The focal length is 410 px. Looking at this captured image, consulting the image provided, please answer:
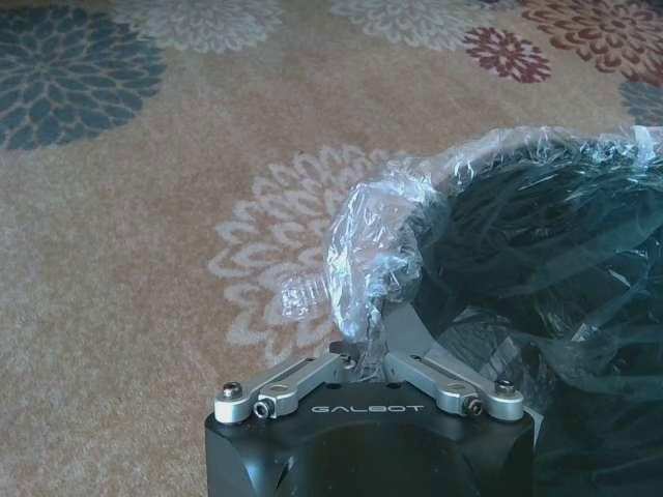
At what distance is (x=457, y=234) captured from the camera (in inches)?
8.25

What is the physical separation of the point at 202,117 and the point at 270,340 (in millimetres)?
399

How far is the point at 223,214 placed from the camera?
573mm

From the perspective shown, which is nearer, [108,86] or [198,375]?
[198,375]

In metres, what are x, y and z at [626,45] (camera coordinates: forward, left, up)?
(1.065, -0.771, 0.552)

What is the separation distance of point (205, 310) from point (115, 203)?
207mm

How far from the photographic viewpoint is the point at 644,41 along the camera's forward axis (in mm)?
1090

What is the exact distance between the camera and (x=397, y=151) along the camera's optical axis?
701 mm

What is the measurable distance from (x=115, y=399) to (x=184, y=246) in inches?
7.83

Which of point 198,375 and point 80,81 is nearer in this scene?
point 198,375

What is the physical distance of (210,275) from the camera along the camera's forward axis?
519 millimetres

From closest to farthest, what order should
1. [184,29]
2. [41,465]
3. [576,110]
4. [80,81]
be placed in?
[41,465]
[80,81]
[184,29]
[576,110]

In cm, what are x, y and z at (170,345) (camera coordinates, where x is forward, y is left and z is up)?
(46.5, 18.6, -10.4)

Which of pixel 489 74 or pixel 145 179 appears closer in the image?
pixel 145 179

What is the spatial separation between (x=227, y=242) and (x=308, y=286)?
125 millimetres

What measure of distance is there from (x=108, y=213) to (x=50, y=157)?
0.445 ft

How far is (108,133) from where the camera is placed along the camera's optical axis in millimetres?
619

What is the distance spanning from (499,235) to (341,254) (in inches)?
3.82

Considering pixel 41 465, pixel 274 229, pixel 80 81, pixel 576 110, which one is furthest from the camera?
pixel 576 110

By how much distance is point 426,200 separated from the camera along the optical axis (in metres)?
0.172

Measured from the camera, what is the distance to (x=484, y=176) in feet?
0.600

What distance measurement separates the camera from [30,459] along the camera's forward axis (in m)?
0.387

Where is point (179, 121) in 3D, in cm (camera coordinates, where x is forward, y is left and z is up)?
(65.5, 24.8, 21.5)
